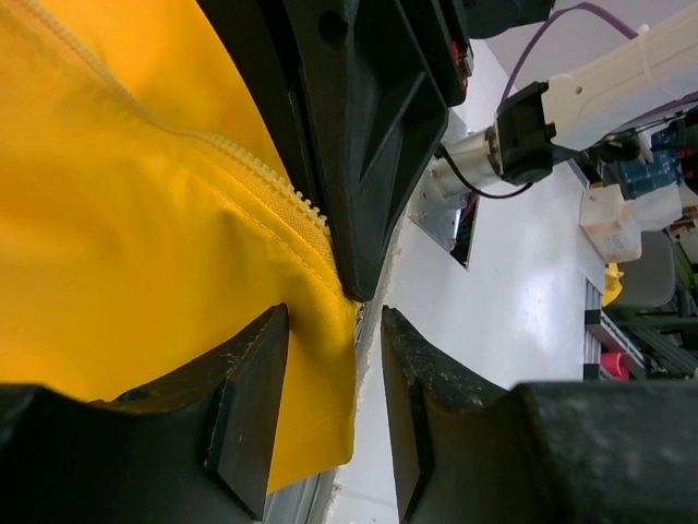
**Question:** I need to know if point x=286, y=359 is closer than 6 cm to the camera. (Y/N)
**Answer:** N

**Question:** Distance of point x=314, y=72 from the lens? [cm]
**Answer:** 12.1 cm

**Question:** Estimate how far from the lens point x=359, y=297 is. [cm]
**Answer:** 14.1 cm

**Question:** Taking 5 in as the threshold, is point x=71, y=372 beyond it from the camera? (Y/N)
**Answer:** Y

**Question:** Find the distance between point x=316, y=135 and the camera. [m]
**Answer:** 0.128 m

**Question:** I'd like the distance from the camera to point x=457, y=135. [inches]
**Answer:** 22.3 in

